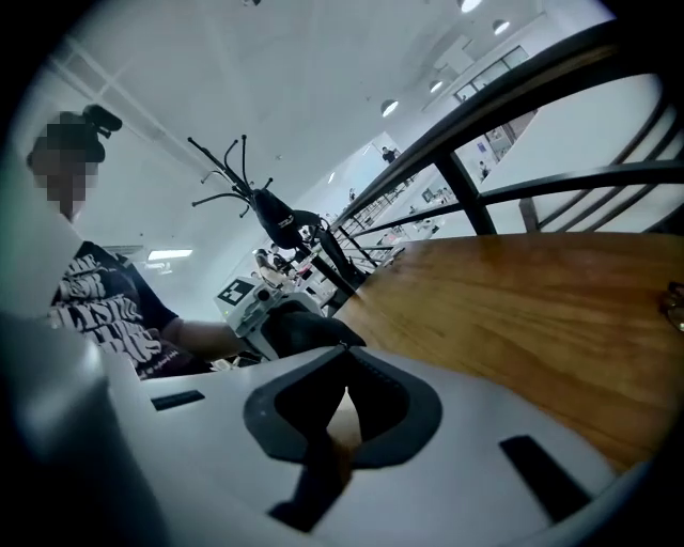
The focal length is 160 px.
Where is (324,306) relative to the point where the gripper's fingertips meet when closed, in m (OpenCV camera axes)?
(-0.176, 0.260, 1.165)

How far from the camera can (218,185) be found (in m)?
2.685

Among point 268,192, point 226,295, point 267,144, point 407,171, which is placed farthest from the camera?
point 267,144

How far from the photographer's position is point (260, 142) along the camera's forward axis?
269.7 cm

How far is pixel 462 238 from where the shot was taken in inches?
15.82

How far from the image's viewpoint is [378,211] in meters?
4.691

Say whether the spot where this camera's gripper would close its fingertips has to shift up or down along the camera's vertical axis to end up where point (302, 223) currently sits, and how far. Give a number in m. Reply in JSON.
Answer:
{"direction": "up", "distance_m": 0.232}

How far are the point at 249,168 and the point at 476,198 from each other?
414.0 cm

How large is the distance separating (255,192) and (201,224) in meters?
4.085

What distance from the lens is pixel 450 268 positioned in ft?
1.194

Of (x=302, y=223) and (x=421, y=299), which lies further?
(x=302, y=223)

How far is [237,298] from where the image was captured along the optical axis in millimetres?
225

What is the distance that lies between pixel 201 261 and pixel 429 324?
5.146 metres

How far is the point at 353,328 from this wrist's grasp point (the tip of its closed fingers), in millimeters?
433

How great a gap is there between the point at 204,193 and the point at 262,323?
13.026 feet

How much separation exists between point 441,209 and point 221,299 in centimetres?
66.7

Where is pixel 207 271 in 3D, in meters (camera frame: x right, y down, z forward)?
(-3.869, 0.126, 3.668)

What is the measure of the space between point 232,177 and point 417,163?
0.728 meters

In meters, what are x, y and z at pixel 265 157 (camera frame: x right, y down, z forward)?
(-1.848, -2.495, 3.017)

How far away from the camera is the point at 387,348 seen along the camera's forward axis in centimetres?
34.2

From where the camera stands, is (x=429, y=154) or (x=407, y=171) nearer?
(x=429, y=154)

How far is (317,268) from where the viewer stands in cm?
70.3

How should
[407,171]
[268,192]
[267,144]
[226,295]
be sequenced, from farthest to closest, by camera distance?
[267,144]
[268,192]
[407,171]
[226,295]

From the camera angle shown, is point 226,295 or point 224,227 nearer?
point 226,295

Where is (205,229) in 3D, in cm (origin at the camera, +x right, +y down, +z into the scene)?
(-348.0, -94.2, 317.0)

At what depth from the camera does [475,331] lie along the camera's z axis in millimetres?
215

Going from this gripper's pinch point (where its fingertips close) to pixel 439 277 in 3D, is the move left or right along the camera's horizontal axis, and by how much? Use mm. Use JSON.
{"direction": "right", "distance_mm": 242}
